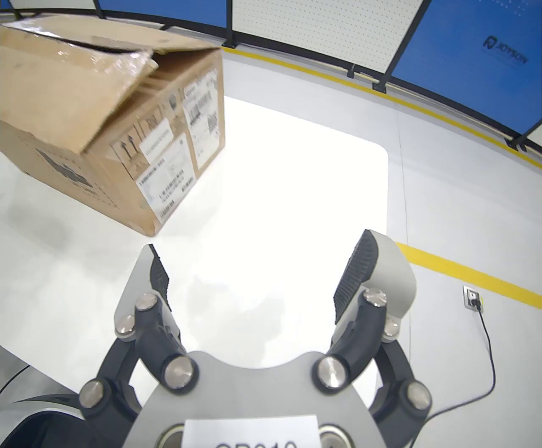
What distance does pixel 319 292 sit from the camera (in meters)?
0.286

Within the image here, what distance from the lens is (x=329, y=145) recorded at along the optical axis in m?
0.437

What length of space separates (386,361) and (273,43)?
2544mm

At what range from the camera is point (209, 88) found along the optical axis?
28.2 centimetres

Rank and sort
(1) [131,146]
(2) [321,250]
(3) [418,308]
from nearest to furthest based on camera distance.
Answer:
(1) [131,146]
(2) [321,250]
(3) [418,308]

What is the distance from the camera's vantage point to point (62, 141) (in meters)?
0.168

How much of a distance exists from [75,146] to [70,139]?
12 mm

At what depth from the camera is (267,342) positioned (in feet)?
0.823

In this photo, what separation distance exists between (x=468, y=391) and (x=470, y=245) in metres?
0.771

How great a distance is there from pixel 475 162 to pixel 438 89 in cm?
76.0

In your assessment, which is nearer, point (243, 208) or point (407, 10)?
point (243, 208)

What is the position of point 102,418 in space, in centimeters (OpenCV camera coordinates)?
(-4.8, 5.6, 5.5)

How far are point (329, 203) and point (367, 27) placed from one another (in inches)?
83.05

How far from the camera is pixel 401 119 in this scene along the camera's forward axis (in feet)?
5.412

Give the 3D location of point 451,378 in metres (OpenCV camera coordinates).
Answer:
(0.805, 0.670, 0.820)

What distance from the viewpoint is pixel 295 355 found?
9.70 inches

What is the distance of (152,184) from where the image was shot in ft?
0.836

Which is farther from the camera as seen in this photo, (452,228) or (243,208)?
(452,228)

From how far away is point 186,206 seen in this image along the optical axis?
1.080ft

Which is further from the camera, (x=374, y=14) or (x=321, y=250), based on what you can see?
(x=374, y=14)

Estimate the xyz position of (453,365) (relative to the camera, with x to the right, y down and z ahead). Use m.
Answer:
(0.839, 0.628, 0.849)

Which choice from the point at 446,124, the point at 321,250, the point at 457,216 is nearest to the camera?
the point at 321,250

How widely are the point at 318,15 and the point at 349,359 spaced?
240.0cm
